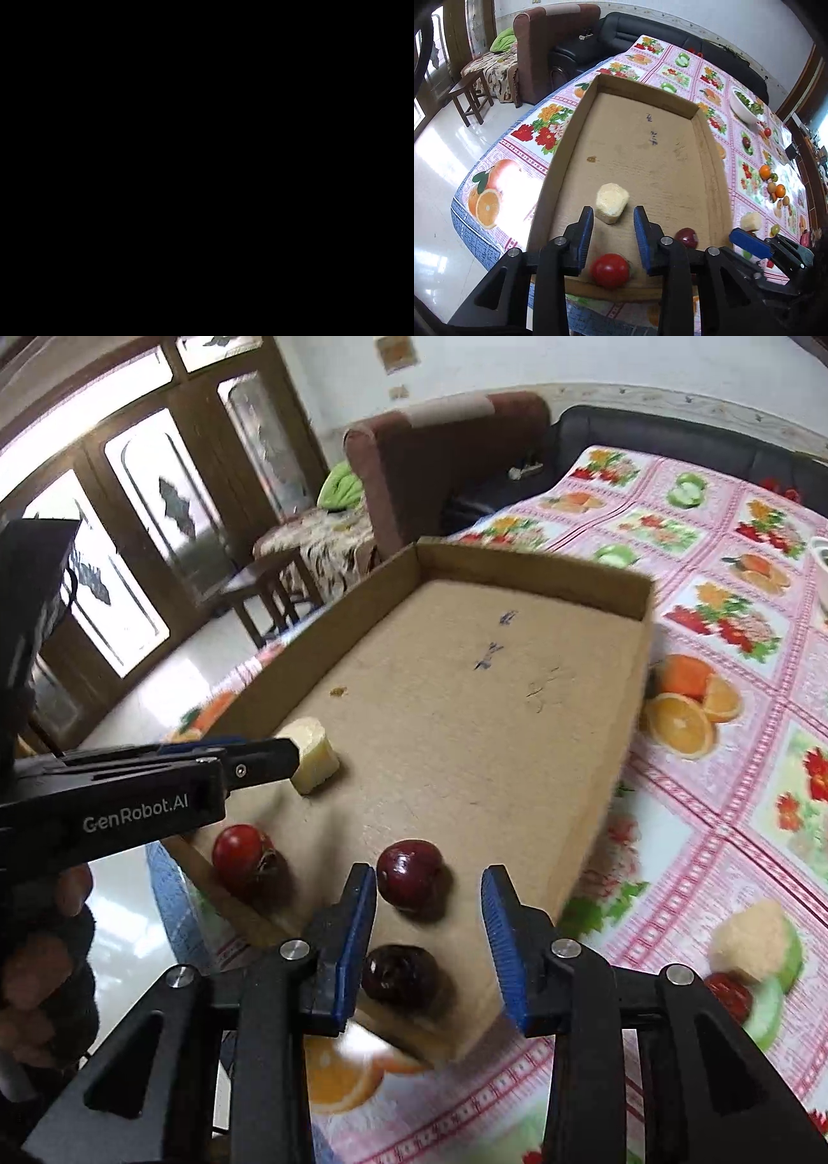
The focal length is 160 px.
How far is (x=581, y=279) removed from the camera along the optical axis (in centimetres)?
12.2

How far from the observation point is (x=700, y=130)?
252 mm

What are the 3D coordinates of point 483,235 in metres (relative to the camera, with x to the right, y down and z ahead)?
(-0.146, 0.074, 0.123)

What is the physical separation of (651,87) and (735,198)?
24.7 cm

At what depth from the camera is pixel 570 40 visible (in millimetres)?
1041

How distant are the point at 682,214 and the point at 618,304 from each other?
0.420ft

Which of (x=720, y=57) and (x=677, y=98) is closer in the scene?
(x=677, y=98)

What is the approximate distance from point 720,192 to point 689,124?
15.5cm

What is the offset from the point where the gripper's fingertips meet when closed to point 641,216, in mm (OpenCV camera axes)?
(20, -3, -25)

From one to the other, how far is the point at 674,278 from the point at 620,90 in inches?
11.27

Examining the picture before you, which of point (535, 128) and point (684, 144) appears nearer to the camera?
point (535, 128)

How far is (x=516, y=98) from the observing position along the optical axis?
1.219m

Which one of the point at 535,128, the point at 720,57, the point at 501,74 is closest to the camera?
the point at 535,128

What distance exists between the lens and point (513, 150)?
18.3cm

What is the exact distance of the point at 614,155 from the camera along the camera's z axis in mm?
203

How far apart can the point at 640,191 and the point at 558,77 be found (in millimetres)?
1354

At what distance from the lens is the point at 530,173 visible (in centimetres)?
17.3

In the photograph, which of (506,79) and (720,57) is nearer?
(720,57)

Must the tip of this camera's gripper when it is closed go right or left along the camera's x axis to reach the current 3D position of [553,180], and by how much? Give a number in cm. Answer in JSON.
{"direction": "left", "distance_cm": 5.8}

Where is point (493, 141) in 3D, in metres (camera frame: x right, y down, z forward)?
(-1.047, -0.246, 1.089)

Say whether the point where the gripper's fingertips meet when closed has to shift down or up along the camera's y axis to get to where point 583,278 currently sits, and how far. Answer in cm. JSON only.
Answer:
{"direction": "down", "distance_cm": 6.8}

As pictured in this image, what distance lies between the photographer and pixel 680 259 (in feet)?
0.206

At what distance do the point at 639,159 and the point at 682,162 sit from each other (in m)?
0.068

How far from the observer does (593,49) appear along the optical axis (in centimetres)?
107.8

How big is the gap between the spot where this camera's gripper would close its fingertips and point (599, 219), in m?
0.035

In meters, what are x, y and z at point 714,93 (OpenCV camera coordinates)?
(0.325, -0.244, 0.392)

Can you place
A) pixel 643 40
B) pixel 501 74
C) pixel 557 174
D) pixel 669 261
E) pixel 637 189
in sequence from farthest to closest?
pixel 501 74
pixel 643 40
pixel 637 189
pixel 557 174
pixel 669 261
